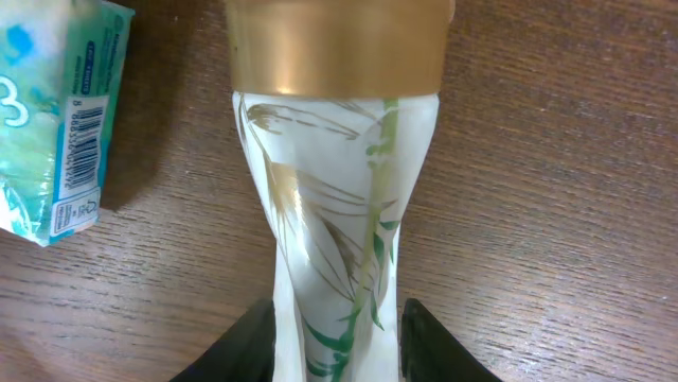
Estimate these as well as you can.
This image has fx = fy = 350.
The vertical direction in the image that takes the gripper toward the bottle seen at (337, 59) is up.
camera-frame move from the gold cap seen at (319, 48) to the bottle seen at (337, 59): 0.004 m right, 0.002 m down and 0.001 m forward
